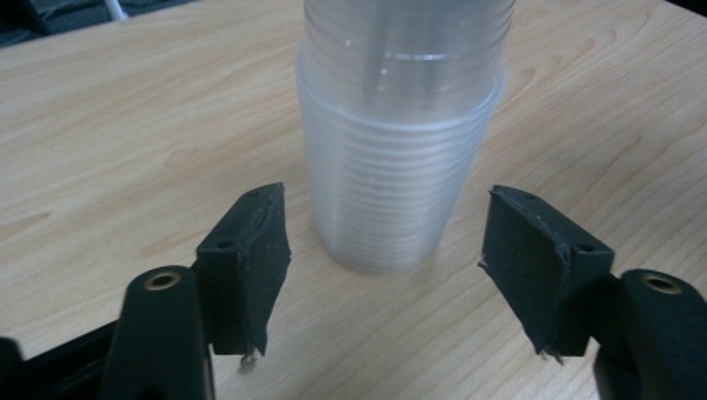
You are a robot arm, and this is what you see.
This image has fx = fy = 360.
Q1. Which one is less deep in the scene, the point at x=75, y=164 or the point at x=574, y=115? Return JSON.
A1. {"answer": "point at x=75, y=164"}

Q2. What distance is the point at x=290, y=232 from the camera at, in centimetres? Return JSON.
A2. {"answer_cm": 19.4}

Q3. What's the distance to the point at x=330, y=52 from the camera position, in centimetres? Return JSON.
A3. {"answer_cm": 10.4}

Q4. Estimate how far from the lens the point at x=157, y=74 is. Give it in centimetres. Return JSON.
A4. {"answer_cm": 27.6}

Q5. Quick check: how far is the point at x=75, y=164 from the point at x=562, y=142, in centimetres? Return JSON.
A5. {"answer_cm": 31.1}

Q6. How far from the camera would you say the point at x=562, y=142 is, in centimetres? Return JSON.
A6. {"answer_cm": 24.3}

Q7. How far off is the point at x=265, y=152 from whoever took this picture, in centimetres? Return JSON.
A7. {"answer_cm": 22.9}

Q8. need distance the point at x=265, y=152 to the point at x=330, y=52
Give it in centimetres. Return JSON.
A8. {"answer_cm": 13.4}

